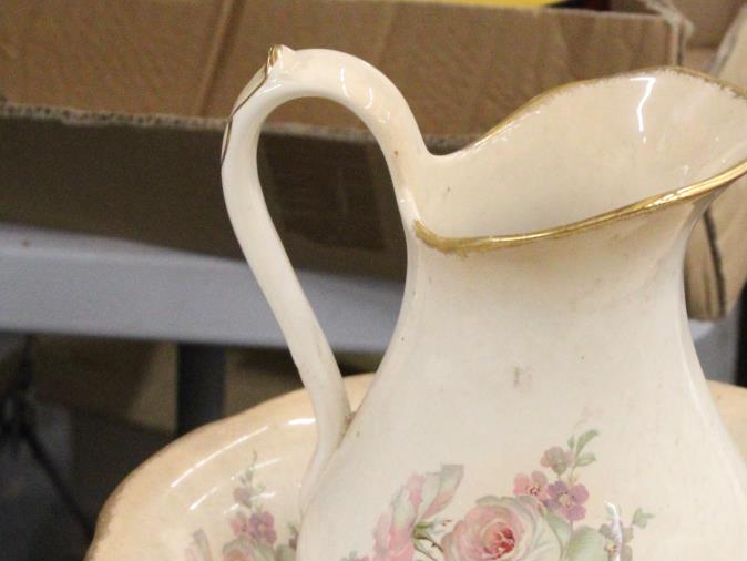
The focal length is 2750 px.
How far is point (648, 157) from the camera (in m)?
1.05
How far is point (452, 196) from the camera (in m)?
1.06
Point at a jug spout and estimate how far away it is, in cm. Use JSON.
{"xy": [596, 161], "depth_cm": 105.6}
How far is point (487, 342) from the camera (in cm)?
102.6
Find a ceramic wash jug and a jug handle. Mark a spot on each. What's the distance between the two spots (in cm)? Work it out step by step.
Ceramic wash jug: at (522, 441), depth: about 103.2 cm
Jug handle: at (265, 235), depth: about 105.9 cm
Offset across the image: about 12.7 cm
Depth offset = 105.9 - 103.2 = 2.7 cm
Total distance = sqrt(offset across the image^2 + depth offset^2) = sqrt(12.7^2 + 2.7^2) = 13.0 cm
